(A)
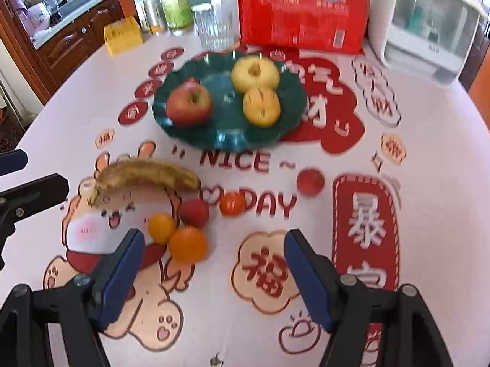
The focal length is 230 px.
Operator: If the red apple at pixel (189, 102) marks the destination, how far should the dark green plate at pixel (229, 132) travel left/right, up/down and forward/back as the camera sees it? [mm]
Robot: Left: 54 millimetres, then up: 35 millimetres, then back: 28 millimetres
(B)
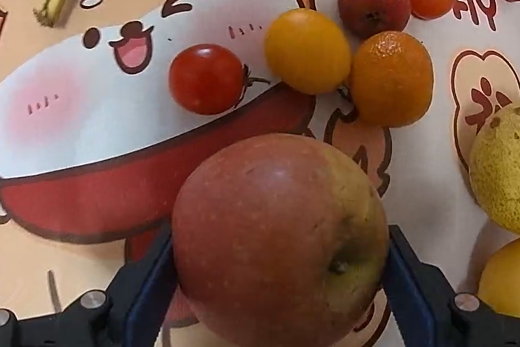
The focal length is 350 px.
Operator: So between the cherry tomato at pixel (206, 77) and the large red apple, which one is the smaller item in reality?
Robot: The cherry tomato
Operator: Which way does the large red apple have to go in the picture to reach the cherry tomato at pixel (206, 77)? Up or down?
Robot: Up
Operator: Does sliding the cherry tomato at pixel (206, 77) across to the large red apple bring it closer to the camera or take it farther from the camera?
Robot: Closer
